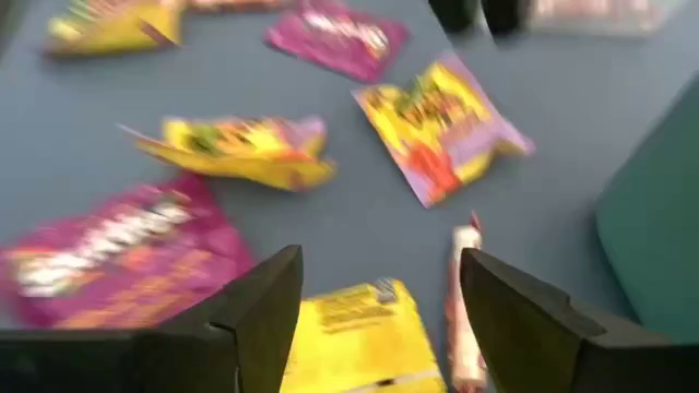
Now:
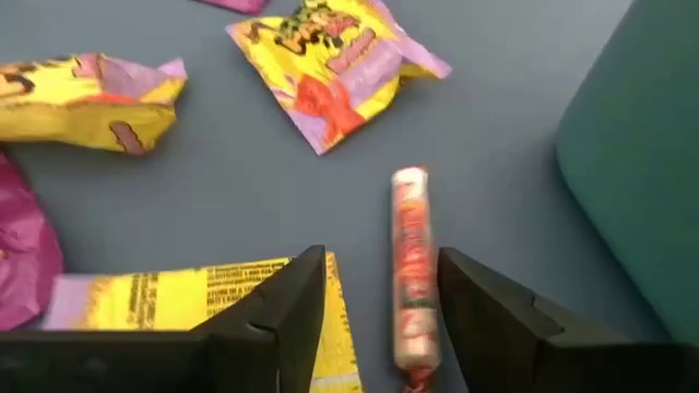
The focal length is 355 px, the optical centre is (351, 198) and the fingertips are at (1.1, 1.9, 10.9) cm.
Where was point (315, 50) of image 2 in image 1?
[429, 124]
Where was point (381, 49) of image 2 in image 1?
[480, 127]
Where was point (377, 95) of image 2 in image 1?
[473, 163]
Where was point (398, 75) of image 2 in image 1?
[491, 149]
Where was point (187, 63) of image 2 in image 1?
[323, 122]
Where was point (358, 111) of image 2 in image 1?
[458, 176]
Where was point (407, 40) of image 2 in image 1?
[501, 121]
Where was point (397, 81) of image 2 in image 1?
[490, 154]
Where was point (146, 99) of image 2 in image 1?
[307, 154]
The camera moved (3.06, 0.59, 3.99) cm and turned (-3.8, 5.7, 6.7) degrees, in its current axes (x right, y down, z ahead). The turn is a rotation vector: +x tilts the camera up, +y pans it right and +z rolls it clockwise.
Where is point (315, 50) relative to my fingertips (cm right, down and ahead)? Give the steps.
Same point in image 1: (429, 124)
Lens distortion: small
Without the rotation = (429, 124) rotated by (3.8, -5.7, -6.7) degrees = (383, 94)
Shift in x = 383 - 315 = 68 px
Pixels from centre = 383 - 351 = 32 px
Depth = (focal length × move right - pixels from centre × move ahead) / shift = (355 × 3.06 - 32 × 3.99) / 68 = (1086.3 - 127.68) / 68 = 958.62 / 68 = 14.1 cm
Right of the camera = (x - centre x) × depth / focal length = (315 - 351) × 14.1 / 355 = -1.4 cm
Down from the camera = (y - centre y) × depth / focal length = (50 - 198) × 14.1 / 355 = -5.9 cm
Offset = (right, down, depth) - fingertips = (-1.4, -5.9, 14.1) - (1.1, 1.9, 10.9) = (-2.5, -7.8, 3.2) cm
Between the fingers? no
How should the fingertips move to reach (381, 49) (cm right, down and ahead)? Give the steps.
Same point in image 1: (480, 127)
Lens distortion: small
Without the rotation = (480, 127) rotated by (3.8, -5.7, -6.7) degrees = (433, 92)
Shift in x = 433 - 381 = 52 px
Pixels from centre = 433 - 351 = 82 px
Depth = (focal length × move right - pixels from centre × move ahead) / shift = (355 × 3.06 - 82 × 3.99) / 52 = (1086.3 - 327.18) / 52 = 759.12 / 52 = 14.6 cm
Right of the camera = (x - centre x) × depth / focal length = (381 - 351) × 14.6 / 355 = 1.2 cm
Down from the camera = (y - centre y) × depth / focal length = (49 - 198) × 14.6 / 355 = -6.1 cm
Offset = (right, down, depth) - fingertips = (1.2, -6.1, 14.6) - (1.1, 1.9, 10.9) = (0.1, -8.0, 3.7) cm
Between the fingers? no
